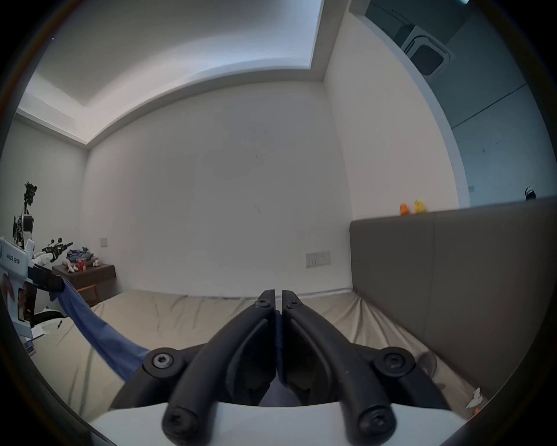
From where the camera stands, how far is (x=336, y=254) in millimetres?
1113

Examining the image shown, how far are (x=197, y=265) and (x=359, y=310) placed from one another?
1.131 meters

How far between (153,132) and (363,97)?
71.57 inches

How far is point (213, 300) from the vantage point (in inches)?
42.00

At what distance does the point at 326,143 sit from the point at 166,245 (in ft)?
4.961

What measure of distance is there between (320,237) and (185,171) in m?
1.165

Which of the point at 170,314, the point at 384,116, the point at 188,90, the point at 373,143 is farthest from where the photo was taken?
the point at 188,90

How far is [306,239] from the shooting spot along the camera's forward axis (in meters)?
1.123

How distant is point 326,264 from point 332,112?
4.034 feet

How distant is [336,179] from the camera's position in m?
1.132

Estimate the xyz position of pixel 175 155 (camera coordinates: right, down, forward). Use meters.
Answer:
(-0.891, -0.584, 1.164)

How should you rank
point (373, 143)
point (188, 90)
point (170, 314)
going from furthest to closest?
1. point (188, 90)
2. point (170, 314)
3. point (373, 143)

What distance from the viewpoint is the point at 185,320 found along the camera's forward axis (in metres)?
0.752

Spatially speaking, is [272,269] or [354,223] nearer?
[354,223]

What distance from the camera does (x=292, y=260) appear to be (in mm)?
1121

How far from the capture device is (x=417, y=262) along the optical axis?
1.444 ft

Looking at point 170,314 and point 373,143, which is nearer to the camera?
point 373,143

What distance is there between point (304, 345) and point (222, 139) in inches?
54.90

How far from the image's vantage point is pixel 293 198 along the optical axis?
113.4cm

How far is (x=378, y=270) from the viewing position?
0.723 m

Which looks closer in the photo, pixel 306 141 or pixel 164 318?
pixel 164 318

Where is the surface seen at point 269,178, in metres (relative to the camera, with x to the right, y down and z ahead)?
(-0.065, -0.319, 1.141)

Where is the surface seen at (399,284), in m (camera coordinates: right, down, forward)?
(0.506, 0.254, 0.539)
